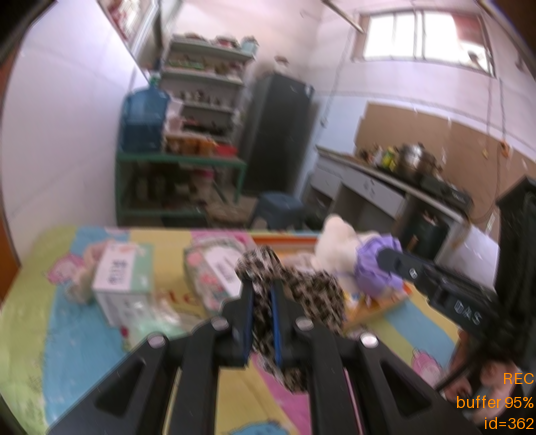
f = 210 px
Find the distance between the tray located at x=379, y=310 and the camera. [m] Around 0.28 metres
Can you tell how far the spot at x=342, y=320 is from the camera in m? Around 0.12 metres
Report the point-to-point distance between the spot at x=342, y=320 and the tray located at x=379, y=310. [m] Around 0.23 metres
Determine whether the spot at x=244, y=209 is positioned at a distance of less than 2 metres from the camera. Yep
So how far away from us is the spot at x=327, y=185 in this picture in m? Around 1.47 metres
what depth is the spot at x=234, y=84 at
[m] Around 1.93 metres
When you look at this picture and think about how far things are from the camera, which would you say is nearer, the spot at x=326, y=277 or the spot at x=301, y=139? The spot at x=326, y=277
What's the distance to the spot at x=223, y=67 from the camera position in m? Around 1.95 metres
